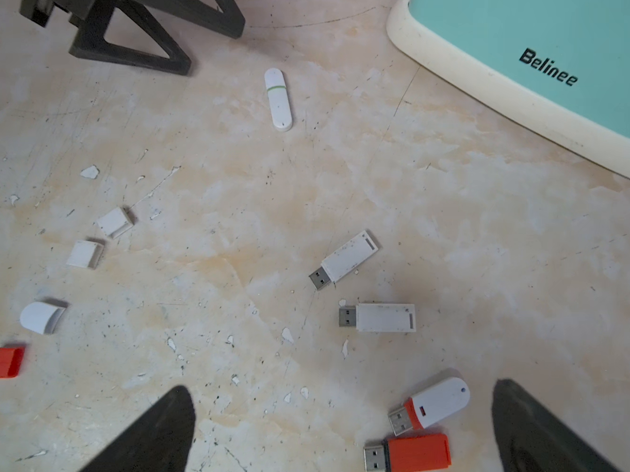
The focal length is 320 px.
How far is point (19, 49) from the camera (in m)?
0.289
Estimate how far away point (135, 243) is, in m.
0.237
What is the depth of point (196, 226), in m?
0.244
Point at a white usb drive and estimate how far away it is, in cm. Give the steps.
Position in the image: (357, 250)
Edges: (312, 282), (373, 239)
Span in the image = √((373 - 312)² + (282 - 239)²) = 75 px
Actual span ≈ 5.5 cm
Distance = focal length × actual span / span in the image = 320 × 5.5 / 75 = 23.5 cm
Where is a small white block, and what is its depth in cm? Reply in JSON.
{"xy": [86, 250], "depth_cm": 22.6}
